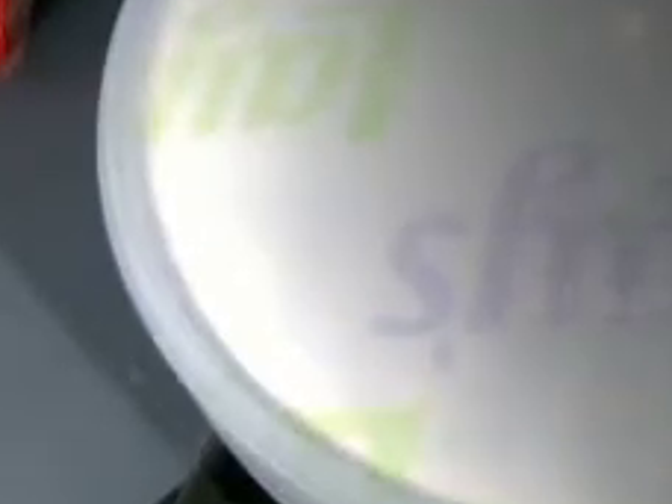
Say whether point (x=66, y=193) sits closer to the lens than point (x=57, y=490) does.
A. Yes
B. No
B.
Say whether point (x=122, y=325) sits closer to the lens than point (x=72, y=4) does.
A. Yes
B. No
A.
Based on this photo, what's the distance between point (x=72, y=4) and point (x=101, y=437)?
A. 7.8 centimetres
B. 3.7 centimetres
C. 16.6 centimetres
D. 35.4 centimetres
C.
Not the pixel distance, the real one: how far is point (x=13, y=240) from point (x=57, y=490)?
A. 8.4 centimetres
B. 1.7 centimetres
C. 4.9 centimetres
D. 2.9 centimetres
A.
